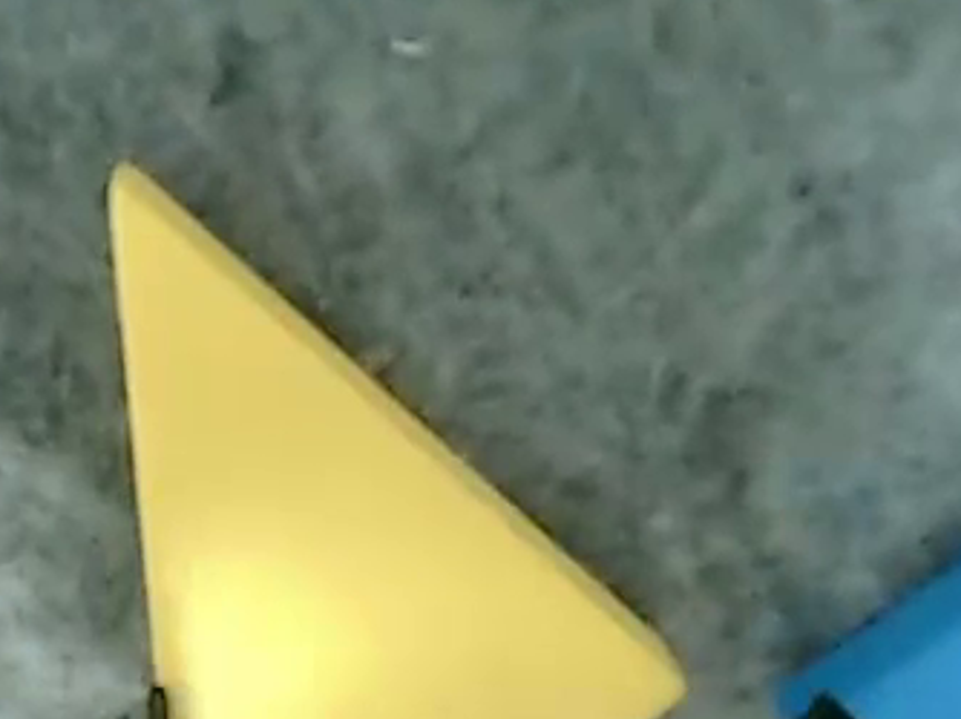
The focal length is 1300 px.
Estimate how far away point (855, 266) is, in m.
0.11
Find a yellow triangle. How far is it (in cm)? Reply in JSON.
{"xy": [392, 671], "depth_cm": 11.4}
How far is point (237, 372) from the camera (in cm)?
10.3
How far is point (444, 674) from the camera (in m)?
0.12
